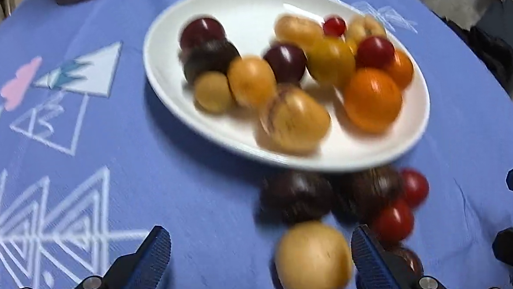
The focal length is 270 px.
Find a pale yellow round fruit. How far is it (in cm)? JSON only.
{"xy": [312, 255], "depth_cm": 12.5}
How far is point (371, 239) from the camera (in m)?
0.10
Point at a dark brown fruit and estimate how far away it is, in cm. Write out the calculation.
Position in the image: (295, 195)
Edge pixels: (260, 197), (333, 197)
Size in pixels = 333 - 260 = 73 px
Real size ~ 3.9 cm
Depth = focal length * real size / size in pixels = 270 * 3.9 / 73 = 14.4 cm
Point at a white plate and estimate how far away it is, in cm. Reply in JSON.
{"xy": [249, 10], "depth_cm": 27.7}
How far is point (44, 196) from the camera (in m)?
0.14
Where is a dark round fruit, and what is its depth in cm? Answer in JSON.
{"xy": [210, 56], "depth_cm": 17.3}
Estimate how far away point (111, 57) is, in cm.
23.3
